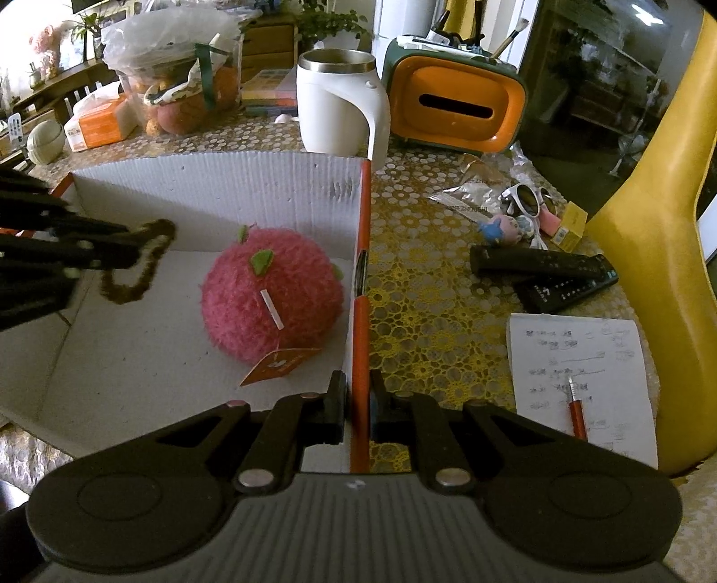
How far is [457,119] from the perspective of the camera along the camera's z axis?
1.263ft

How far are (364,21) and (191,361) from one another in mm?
1775

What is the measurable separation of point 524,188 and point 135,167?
400mm

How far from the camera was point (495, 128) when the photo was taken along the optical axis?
1.274ft

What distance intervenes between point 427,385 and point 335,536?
0.216 meters

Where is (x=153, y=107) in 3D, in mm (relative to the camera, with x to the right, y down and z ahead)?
(-317, -302, 387)

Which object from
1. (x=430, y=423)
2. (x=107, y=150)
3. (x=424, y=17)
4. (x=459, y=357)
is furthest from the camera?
(x=424, y=17)

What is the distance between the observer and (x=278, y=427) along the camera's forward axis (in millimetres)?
73

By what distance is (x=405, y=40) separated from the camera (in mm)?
340

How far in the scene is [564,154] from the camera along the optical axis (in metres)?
1.670

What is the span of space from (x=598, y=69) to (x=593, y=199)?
1165mm

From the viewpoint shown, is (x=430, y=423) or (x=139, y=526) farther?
(x=430, y=423)

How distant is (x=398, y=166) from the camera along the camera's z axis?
1.339 ft

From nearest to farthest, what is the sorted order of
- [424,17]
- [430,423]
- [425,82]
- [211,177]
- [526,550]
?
[526,550], [430,423], [211,177], [425,82], [424,17]

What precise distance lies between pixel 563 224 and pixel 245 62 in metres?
1.595

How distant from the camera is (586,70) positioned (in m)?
1.494

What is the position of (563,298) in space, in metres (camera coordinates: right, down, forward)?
(0.203, -0.002, 0.285)

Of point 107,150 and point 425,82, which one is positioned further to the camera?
point 107,150

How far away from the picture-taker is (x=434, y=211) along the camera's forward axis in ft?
1.180

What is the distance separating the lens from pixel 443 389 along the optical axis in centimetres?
24.5

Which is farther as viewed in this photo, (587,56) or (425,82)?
(587,56)

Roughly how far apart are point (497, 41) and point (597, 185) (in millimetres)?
1117

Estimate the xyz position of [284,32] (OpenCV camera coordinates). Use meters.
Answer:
(-0.337, -1.251, 1.167)
